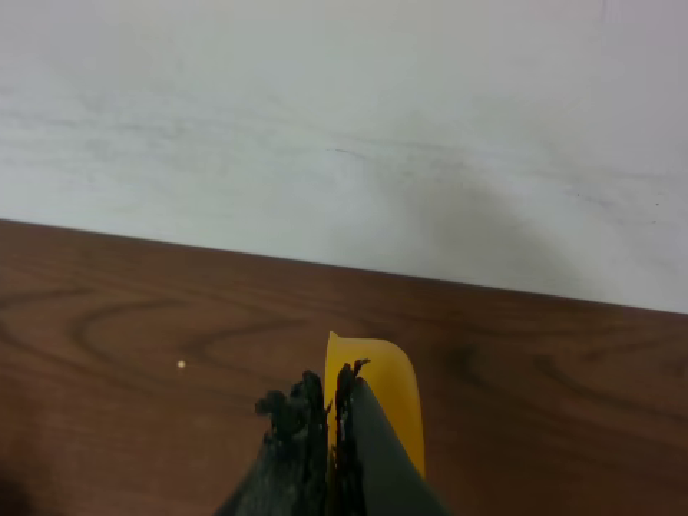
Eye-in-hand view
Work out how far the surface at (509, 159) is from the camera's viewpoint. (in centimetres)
33.4 cm
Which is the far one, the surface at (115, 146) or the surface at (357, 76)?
The surface at (115, 146)
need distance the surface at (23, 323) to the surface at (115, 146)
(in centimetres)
18.4 cm
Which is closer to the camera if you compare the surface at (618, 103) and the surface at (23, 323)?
The surface at (618, 103)
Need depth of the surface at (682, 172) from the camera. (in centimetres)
32.5 cm
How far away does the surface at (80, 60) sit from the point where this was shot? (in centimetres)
31.2 cm
